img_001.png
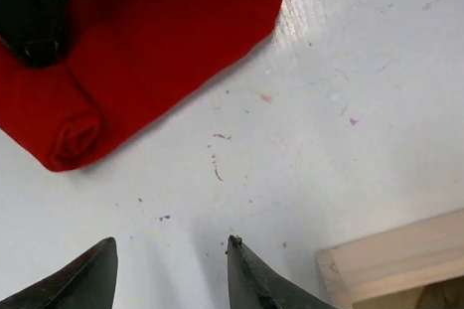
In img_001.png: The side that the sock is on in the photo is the left.
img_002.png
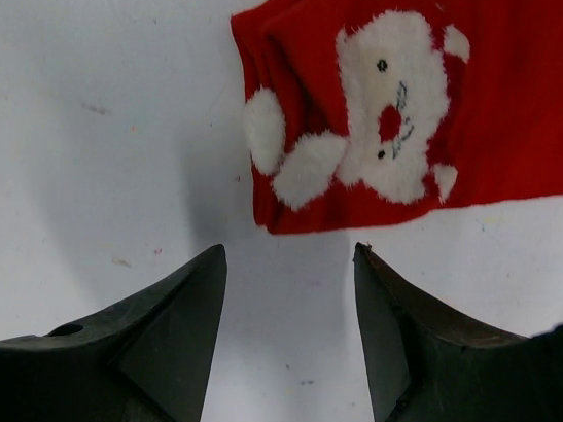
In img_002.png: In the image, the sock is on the right.
